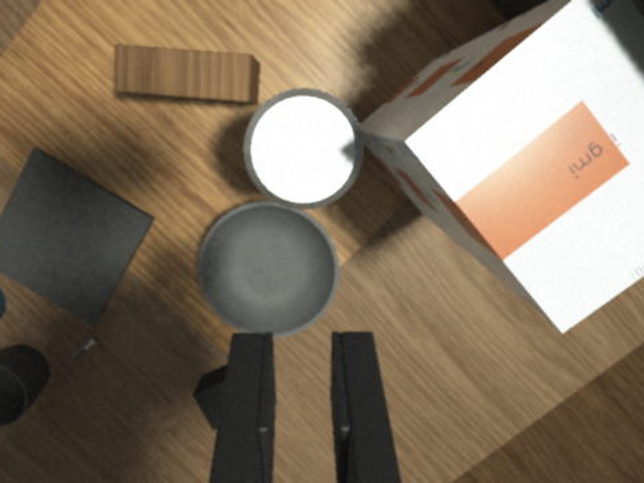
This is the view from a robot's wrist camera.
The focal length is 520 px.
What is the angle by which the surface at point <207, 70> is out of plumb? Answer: 90 deg
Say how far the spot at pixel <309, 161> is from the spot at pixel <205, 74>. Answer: 111 mm
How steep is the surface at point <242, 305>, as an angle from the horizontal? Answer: 42 deg
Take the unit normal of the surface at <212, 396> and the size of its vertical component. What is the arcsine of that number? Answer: 89 deg
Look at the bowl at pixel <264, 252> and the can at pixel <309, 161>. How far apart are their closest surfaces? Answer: 16 mm
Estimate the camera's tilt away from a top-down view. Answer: 13 deg
